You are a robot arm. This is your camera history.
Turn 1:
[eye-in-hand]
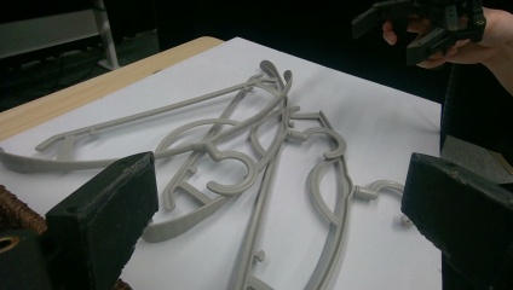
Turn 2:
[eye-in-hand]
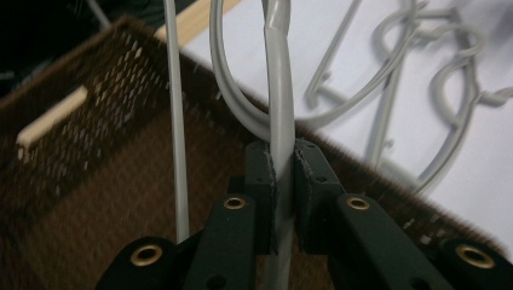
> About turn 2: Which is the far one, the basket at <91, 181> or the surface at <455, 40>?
surface at <455, 40>
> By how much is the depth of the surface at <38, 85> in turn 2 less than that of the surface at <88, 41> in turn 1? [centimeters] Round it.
166
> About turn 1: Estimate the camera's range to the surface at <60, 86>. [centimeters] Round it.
157
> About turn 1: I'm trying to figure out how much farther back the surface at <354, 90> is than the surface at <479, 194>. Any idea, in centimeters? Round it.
48
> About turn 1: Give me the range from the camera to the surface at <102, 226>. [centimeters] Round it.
6
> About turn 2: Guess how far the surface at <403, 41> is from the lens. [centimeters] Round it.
39
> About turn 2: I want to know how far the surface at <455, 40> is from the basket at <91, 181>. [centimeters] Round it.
55
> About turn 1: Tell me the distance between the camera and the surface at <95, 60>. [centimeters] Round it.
186
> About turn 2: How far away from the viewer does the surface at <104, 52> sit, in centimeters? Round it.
28
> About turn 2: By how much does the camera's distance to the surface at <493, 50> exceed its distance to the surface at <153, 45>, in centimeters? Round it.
9
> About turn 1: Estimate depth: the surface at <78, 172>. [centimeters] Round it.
30
